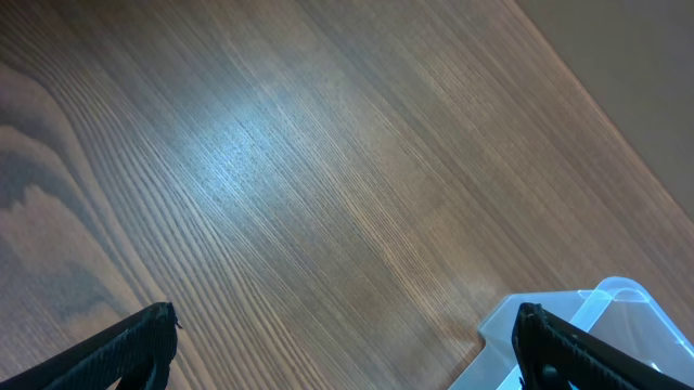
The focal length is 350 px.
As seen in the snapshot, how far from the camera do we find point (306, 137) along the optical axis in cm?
38.9

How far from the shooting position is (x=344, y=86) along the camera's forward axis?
1.348ft

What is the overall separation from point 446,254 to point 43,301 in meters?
0.391

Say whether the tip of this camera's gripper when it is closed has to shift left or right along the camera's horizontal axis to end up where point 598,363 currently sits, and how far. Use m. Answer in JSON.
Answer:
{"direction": "right", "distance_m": 0.047}

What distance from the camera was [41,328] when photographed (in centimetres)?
30.5

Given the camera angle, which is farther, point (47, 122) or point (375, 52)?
point (375, 52)

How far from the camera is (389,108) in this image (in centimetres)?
41.7

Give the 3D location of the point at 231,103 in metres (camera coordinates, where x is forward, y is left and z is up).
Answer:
(0.380, 0.126, 0.100)

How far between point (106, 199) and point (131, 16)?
0.664 ft

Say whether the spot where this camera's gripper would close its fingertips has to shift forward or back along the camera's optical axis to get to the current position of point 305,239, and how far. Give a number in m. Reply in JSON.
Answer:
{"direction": "forward", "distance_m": 0.271}

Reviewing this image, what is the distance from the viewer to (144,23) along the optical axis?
0.379 metres

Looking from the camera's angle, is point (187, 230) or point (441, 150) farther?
point (441, 150)

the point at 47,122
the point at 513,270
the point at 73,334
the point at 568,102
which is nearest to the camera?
the point at 73,334

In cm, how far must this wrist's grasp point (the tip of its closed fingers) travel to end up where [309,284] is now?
27.2

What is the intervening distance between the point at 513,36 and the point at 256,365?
51.4 cm

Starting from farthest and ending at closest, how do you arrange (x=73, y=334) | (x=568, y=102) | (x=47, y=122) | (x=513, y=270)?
(x=568, y=102) > (x=513, y=270) > (x=47, y=122) > (x=73, y=334)

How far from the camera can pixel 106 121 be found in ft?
1.149

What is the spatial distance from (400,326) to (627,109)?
0.441 m

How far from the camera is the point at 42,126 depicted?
13.31 inches

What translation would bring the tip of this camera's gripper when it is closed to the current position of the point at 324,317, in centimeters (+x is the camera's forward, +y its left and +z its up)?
(26.0, 2.3, -8.9)

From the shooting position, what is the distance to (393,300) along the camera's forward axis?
1.221 ft

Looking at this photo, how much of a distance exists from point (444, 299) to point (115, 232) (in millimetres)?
339

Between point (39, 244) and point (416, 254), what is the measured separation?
14.35 inches

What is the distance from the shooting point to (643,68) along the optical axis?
20.24 inches

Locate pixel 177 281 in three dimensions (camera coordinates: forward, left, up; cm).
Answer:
(33.4, 16.3, -8.1)

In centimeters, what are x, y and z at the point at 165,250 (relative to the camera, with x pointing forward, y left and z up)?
(33.7, 17.6, -5.3)

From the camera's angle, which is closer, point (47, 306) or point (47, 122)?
point (47, 306)
